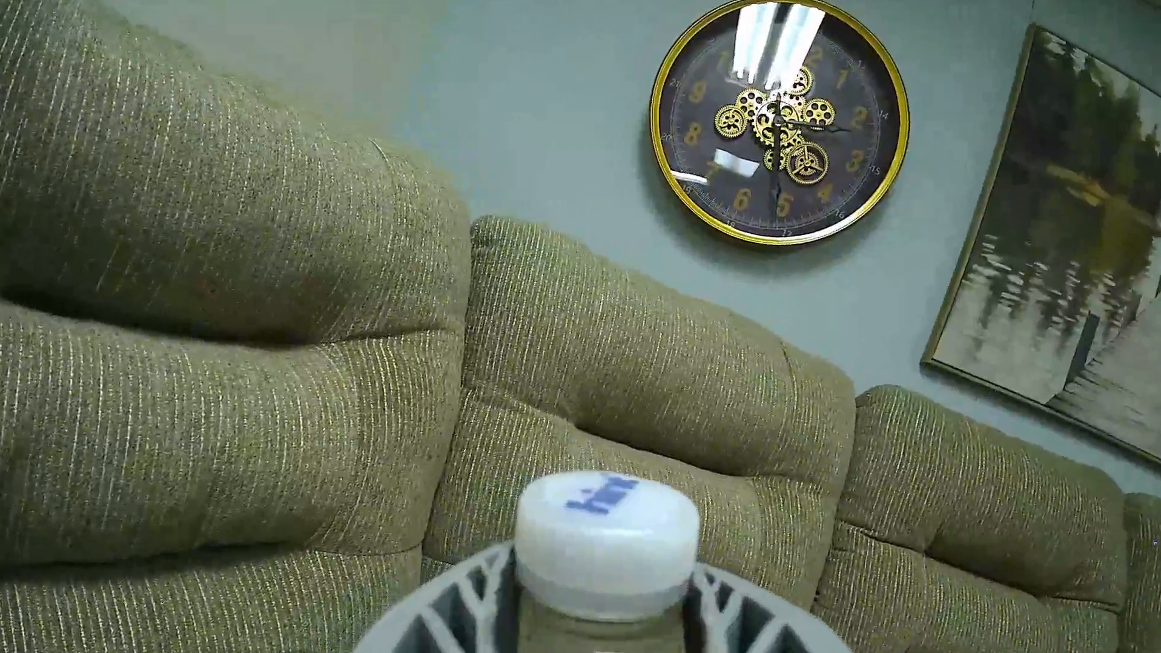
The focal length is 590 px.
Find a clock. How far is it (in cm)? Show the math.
Position in the image: (778, 100)
Edges: (650, 120), (908, 120)
Size in pixels = 908 - 650 = 258 px
True size ~ 59.4 cm
Depth = focal length * true size / size in pixels = 590 * 59.4 / 258 = 135.8 cm
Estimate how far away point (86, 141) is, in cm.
33.8
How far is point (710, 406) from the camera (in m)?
0.902
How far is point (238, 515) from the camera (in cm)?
49.0
